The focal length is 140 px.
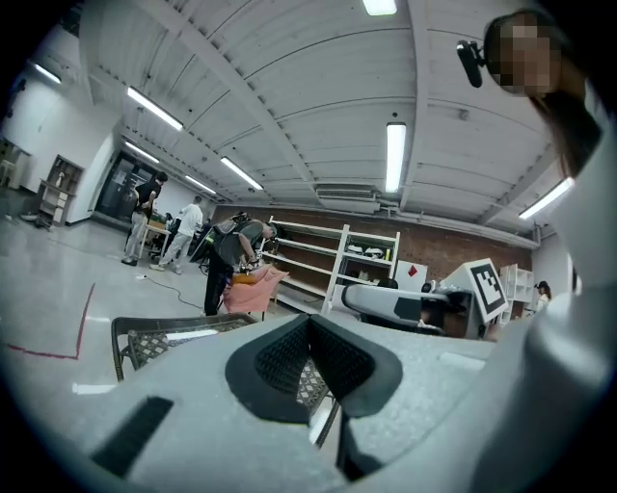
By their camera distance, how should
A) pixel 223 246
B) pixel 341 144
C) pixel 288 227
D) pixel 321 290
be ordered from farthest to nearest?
pixel 288 227
pixel 321 290
pixel 341 144
pixel 223 246

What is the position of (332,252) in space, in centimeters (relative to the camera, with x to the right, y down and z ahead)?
(48.1, 20.4, 299.5)

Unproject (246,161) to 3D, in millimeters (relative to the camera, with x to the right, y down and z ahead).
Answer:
(-1497, -1960, 3060)

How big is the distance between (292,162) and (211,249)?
2050 millimetres

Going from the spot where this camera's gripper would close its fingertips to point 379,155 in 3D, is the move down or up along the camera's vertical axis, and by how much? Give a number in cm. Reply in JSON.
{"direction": "up", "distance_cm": 144.1}

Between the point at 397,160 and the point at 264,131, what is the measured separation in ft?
6.997

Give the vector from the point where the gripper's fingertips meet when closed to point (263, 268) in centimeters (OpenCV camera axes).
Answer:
(-70.7, 33.7, 206.4)

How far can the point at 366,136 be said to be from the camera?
1709 mm

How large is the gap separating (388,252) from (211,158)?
4.741m

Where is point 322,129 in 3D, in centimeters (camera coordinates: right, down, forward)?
(19.9, -167.7, 182.2)

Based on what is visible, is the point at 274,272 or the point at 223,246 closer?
the point at 223,246

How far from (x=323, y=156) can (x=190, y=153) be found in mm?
3629

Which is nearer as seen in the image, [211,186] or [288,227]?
[288,227]

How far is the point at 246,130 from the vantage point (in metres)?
2.101

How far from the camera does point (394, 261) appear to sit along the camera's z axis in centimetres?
230.8

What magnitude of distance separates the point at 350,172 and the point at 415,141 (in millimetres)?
1399

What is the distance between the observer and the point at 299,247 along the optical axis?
149.17 inches

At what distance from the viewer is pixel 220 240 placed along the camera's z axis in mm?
1377

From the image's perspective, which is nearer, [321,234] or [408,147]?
[408,147]

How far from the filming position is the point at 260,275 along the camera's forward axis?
6.802 feet

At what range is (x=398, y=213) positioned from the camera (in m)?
2.770

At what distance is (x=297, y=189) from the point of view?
151.41 inches

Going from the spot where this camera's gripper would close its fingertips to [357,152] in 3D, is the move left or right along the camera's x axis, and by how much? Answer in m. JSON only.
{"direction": "right", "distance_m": 0.769}

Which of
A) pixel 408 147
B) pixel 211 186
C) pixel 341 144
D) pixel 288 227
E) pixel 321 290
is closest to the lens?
pixel 408 147

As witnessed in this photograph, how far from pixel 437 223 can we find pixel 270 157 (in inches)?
151.76

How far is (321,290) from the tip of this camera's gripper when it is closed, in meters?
3.209

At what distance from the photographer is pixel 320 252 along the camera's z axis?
3472 millimetres
